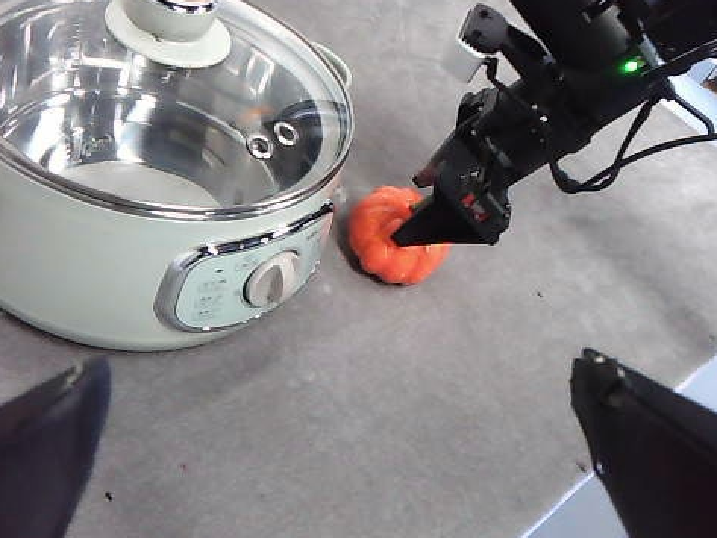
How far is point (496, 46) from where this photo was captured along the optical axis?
44.4 centimetres

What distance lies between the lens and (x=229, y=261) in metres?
0.367

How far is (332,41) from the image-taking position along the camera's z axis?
0.788m

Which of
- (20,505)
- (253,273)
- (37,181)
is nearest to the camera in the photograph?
(20,505)

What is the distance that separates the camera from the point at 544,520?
1.509 feet

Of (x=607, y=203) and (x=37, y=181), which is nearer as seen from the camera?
(x=37, y=181)

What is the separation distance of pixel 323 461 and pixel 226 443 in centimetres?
6.1

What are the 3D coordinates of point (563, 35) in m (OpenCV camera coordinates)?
(0.125, -0.143, 0.418)

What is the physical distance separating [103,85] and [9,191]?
0.165 metres

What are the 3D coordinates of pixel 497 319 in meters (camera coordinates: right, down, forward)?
(0.114, 0.041, 0.570)

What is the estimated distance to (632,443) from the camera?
0.113 m

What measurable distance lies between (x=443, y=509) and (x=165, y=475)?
0.170m

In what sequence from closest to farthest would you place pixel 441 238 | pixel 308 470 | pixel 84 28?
pixel 308 470 < pixel 84 28 < pixel 441 238

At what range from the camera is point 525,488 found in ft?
1.536

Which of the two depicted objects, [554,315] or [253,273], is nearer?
[253,273]

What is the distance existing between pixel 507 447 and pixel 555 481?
0.126 ft

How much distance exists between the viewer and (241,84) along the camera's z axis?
49.2 centimetres

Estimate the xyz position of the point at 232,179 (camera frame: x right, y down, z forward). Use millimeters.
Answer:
(-96, -68, 520)

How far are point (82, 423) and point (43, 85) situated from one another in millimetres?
394

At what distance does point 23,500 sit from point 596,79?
40.8 cm

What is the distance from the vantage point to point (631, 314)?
0.635 meters

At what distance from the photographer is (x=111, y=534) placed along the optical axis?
14.30 inches

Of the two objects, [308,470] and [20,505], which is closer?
[20,505]
